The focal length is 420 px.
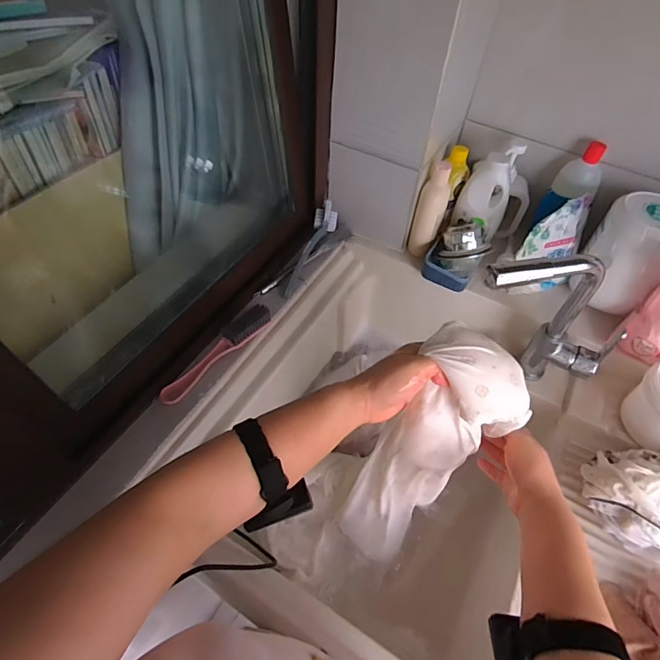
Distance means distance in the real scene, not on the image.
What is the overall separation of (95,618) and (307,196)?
0.629m

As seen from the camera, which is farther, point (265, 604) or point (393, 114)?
point (393, 114)

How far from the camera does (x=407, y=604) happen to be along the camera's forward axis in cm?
62.5

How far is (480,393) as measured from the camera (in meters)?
0.403

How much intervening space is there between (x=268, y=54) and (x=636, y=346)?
0.658 metres

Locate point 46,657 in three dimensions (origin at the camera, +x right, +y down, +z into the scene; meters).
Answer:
(-0.154, 0.178, 0.230)

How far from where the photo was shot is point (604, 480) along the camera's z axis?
0.529 m

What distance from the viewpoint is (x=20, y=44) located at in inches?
20.73

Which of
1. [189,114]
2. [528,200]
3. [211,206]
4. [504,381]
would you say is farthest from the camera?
[211,206]

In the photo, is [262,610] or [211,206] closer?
[262,610]

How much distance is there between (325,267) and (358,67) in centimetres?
31.0

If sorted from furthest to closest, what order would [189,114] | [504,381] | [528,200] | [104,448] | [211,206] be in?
[211,206] → [528,200] → [189,114] → [104,448] → [504,381]

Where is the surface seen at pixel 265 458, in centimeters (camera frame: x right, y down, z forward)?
(-5.7, 11.2, 37.1)

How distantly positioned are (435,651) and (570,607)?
13.15 inches

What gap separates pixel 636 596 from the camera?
50.7 cm

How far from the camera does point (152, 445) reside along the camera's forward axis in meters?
0.558

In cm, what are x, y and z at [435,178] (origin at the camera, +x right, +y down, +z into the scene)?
(16.7, -24.1, 67.5)

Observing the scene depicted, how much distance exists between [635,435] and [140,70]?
33.78 inches

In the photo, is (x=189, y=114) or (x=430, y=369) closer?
(x=430, y=369)

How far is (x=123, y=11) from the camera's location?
53.0cm

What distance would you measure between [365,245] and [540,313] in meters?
0.327

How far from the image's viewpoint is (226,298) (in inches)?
25.83

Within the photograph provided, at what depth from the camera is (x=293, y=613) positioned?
47.4 centimetres
